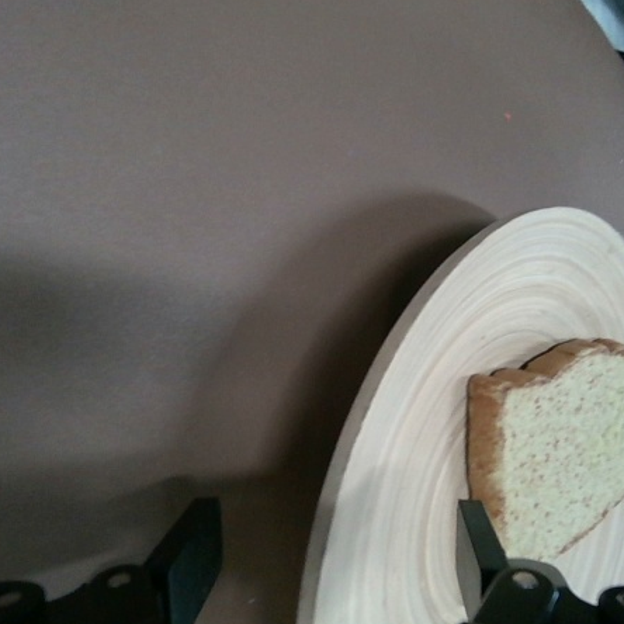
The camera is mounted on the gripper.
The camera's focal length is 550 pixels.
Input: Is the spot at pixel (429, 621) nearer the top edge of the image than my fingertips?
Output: No.
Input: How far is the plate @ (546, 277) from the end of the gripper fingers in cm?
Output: 16.5 cm.
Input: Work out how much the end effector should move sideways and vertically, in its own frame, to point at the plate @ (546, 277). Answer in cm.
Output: Right: 9.5 cm and up: 8.2 cm.
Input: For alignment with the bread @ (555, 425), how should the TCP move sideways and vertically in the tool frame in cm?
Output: Right: 10.3 cm and up: 0.8 cm.
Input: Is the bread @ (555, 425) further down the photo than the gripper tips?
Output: No.
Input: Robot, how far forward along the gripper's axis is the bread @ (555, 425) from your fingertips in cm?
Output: 11.2 cm.
